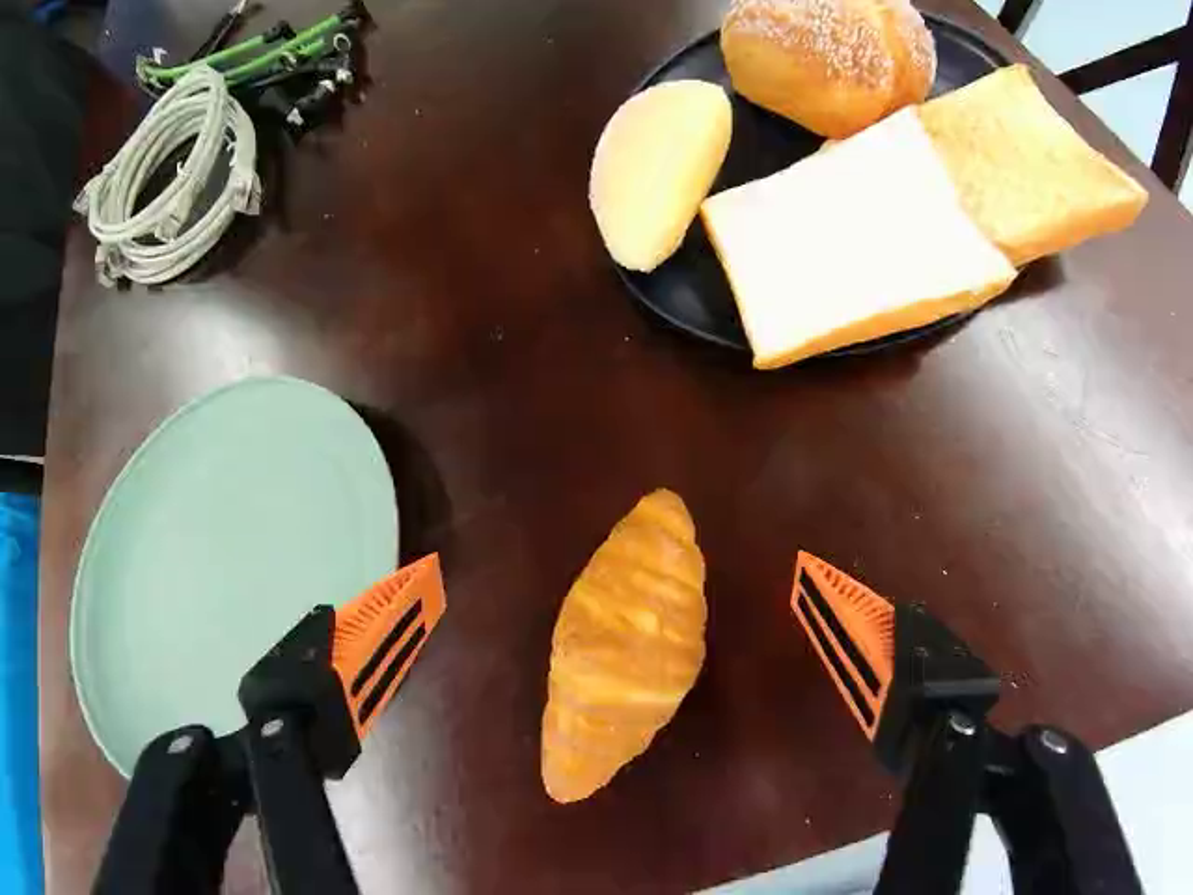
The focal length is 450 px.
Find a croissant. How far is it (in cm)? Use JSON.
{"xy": [627, 644], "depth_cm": 18.3}
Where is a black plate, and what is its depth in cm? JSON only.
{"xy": [685, 289], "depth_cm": 26.0}
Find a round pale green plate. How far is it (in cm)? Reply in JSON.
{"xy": [250, 513], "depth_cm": 28.9}
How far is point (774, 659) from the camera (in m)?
0.211
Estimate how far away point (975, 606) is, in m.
0.199
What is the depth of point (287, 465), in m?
0.290
